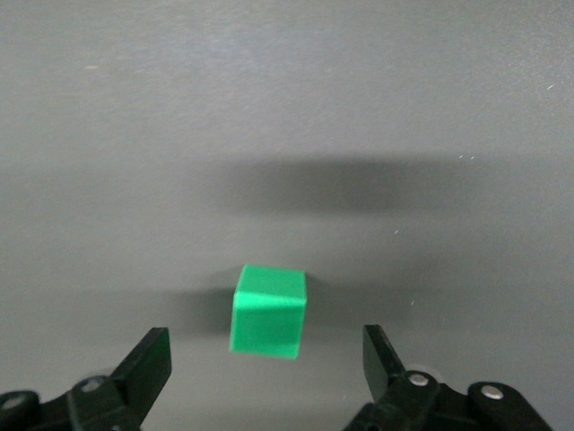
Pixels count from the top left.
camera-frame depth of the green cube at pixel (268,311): 16.7 cm.
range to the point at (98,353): 21.4 cm.
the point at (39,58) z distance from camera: 16.9 cm.
